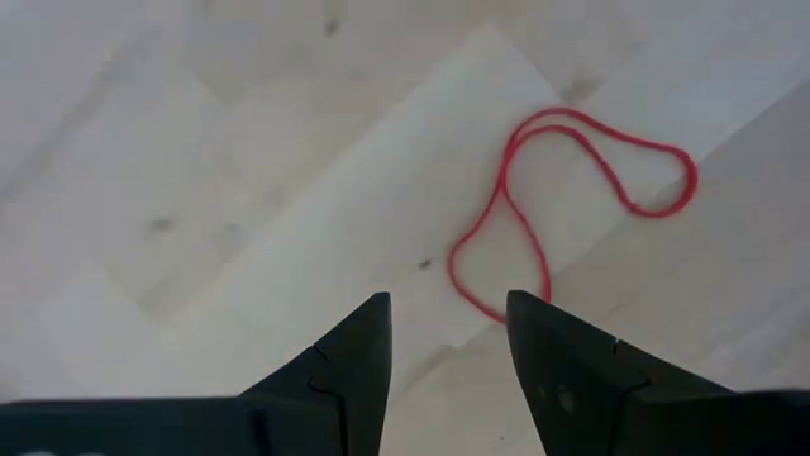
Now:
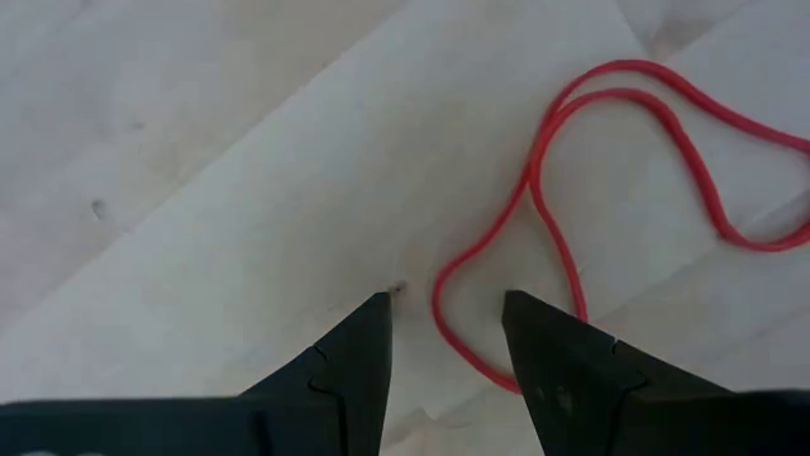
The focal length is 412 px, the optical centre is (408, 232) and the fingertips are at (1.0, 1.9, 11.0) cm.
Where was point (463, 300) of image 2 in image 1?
[469, 267]
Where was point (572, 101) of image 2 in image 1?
[522, 135]
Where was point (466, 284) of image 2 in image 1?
[469, 257]
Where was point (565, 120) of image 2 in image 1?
[518, 147]
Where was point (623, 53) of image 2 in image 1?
[550, 104]
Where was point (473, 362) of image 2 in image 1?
[482, 310]
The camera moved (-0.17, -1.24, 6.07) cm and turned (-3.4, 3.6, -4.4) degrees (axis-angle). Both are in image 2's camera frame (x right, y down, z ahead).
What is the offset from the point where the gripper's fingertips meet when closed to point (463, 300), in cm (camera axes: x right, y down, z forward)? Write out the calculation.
Same point in image 1: (469, 267)
Lens distortion: small
With the camera's turn undone = (469, 267) rotated by (3.4, -3.6, 4.4) degrees = (441, 246)
Shift in y = 246 − 300 = -54 px
Pixels from centre = 246 − 232 = 14 px
Depth = (focal length × move down − pixels from centre × move ahead) ÷ shift = (412 × (-1.24) − 14 × 6.07) ÷ (-54) = (-510.88 − 84.98) ÷ (-54) = -595.86 ÷ (-54) = 11.0 cm
Right of the camera = (x − centre x) × depth ÷ focal length = (463 − 408) × 11.0 ÷ 412 = 1.5 cm
Down from the camera = (y − centre y) × depth ÷ focal length = (300 − 232) × 11.0 ÷ 412 = 1.8 cm
Offset = (right, down, depth) − fingertips = (1.5, 1.8, 11.0) − (1.0, 1.9, 11.0) = (0.5, -0.1, 0.0) cm
Is that point where the fingertips would close? yes
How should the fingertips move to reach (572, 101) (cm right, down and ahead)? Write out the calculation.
Same point in image 1: (522, 135)
Lens distortion: small
With the camera's turn undone = (522, 135) rotated by (3.4, -3.6, 4.4) degrees = (504, 119)
Shift in x = 504 − 572 = -68 px
Pixels from centre = 504 − 408 = 96 px
Depth = (focal length × move right − pixels from centre × move ahead) ÷ shift = (412 × (-0.17) − 96 × 6.07) ÷ (-68) = (-70.04 − 582.72) ÷ (-68) = -652.76 ÷ (-68) = 9.6 cm
Right of the camera = (x − centre x) × depth ÷ focal length = (572 − 408) × 9.6 ÷ 412 = 3.8 cm
Down from the camera = (y − centre y) × depth ÷ focal length = (101 − 232) × 9.6 ÷ 412 = -3.1 cm
Offset = (right, down, depth) − fingertips = (3.8, -3.1, 9.6) − (1.0, 1.9, 11.0) = (2.8, -5.0, -1.4) cm
Is that point where the fingertips would close? no
